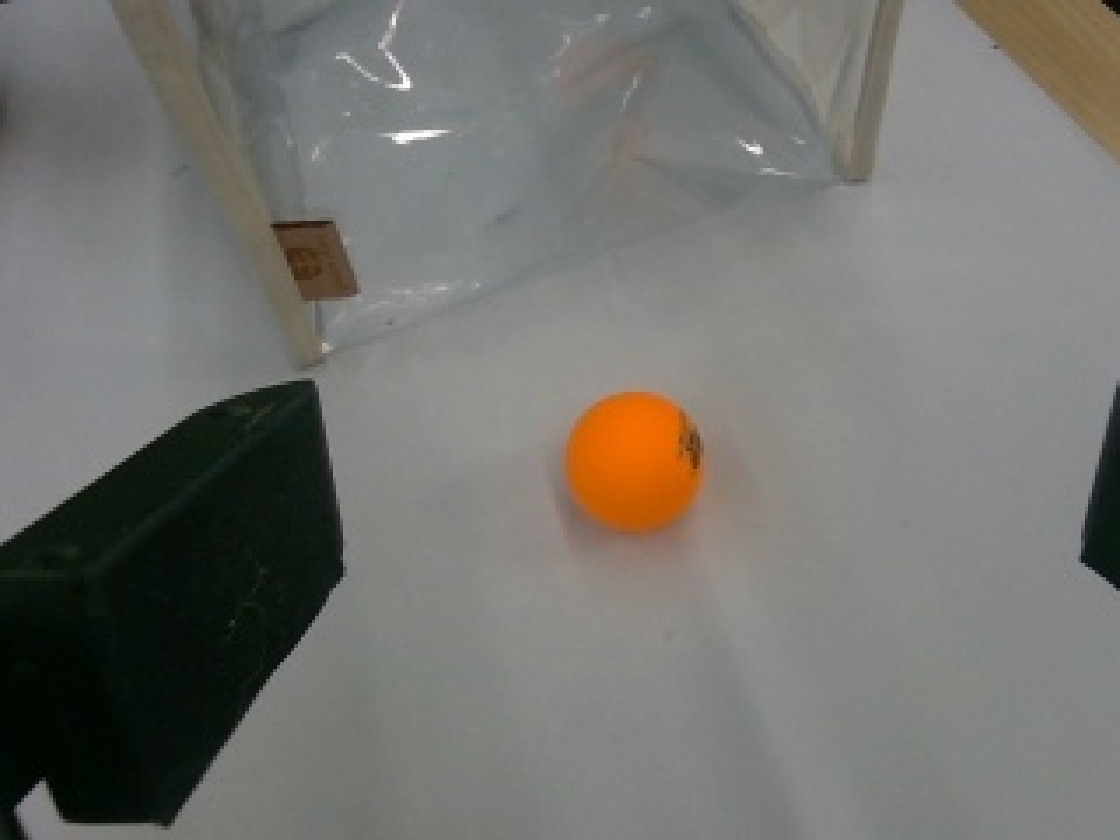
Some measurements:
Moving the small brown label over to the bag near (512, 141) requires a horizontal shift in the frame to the right.
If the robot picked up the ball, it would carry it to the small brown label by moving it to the left in the frame.
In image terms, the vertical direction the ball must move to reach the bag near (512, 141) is up.
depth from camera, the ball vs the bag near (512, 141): closer
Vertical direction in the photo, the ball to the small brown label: up.
